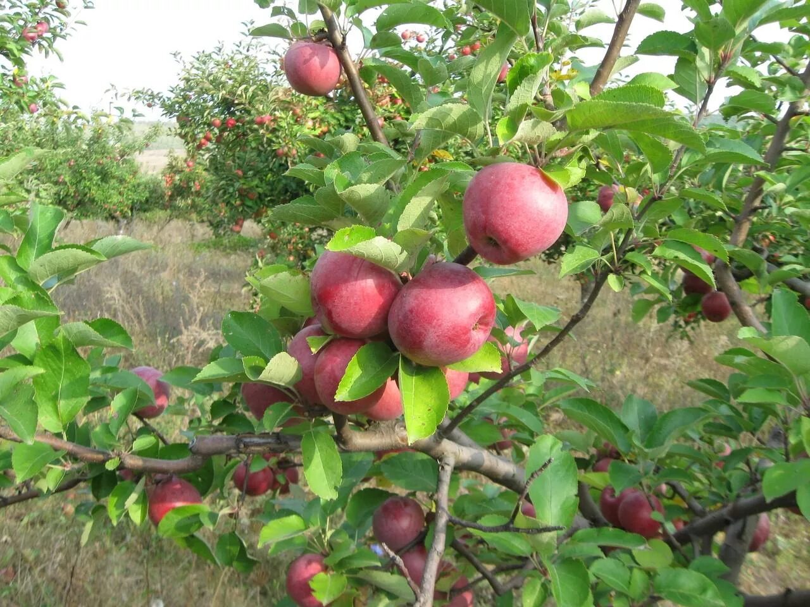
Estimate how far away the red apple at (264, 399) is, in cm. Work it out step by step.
Edge pixels: (250, 412), (285, 393)
True size ≈ 5.2 cm
Size in pixels = √((285 − 250)² + (412 − 393)²) = 40 px
Focal length ≈ 600 px
Distance = focal length × true size ÷ size in pixels = 600 × 5.2 ÷ 40 = 78.0 cm
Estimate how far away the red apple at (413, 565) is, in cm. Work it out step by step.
Edge pixels: (404, 551), (419, 585)
True size ≈ 6.3 cm
Size in pixels = √((419 − 404)² + (585 − 551)²) = 37 px
Distance = focal length × true size ÷ size in pixels = 600 × 6.3 ÷ 37 = 102.2 cm
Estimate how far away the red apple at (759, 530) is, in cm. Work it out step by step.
Edge pixels: (767, 513), (754, 552)
True size ≈ 9.7 cm
Size in pixels = √((767 − 754)² + (552 − 513)²) = 41 px
Distance = focal length × true size ÷ size in pixels = 600 × 9.7 ÷ 41 = 142.0 cm
